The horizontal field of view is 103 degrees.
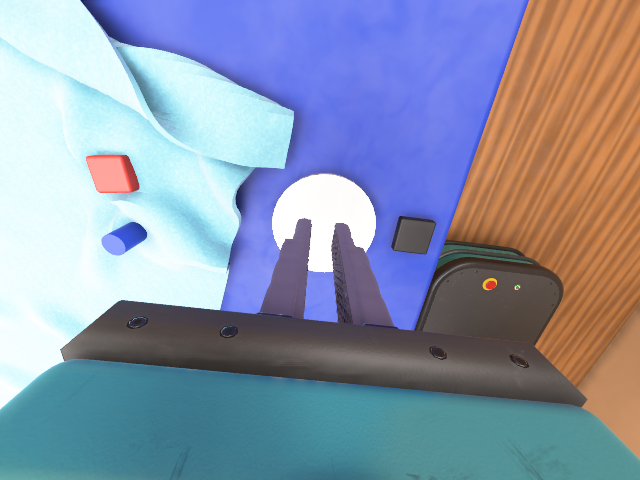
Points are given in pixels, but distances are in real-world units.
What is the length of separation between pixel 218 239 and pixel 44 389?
0.673 feet

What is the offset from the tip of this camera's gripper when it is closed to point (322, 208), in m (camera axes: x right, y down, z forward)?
(0.001, -0.025, 0.032)

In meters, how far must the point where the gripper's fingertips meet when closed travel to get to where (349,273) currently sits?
0.082

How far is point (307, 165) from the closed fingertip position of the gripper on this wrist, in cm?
6.9

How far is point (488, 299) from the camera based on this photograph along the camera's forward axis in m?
0.895

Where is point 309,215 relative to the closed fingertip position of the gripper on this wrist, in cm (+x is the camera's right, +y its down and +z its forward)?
(-1.1, -1.9, 3.4)

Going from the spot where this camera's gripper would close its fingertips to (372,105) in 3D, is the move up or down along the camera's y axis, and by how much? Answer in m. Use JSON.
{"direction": "up", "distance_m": 0.108}

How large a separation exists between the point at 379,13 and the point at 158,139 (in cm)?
20.0

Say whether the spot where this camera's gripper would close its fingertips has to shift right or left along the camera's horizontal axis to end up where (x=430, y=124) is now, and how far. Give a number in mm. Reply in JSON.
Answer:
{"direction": "right", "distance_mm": 94}

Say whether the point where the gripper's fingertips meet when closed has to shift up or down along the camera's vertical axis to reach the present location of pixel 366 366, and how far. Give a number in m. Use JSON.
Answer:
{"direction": "down", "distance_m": 0.036}

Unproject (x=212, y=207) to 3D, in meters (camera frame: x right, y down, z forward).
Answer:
(-0.101, -0.031, 0.240)

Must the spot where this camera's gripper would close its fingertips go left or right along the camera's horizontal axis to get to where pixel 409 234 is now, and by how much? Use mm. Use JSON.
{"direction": "right", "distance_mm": 86}

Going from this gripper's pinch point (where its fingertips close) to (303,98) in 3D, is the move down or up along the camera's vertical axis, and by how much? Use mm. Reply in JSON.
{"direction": "up", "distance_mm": 113}

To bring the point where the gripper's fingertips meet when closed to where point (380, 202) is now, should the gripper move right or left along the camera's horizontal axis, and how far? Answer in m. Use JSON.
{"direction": "right", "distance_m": 0.057}

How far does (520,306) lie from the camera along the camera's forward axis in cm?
90.7

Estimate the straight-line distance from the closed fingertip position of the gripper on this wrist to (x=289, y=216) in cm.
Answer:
5.0

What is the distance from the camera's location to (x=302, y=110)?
0.707 feet

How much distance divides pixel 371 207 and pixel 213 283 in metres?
0.183

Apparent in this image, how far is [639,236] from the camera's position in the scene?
3.593 ft

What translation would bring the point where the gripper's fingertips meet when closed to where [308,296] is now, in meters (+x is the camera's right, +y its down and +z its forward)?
(-0.014, 0.068, 0.080)
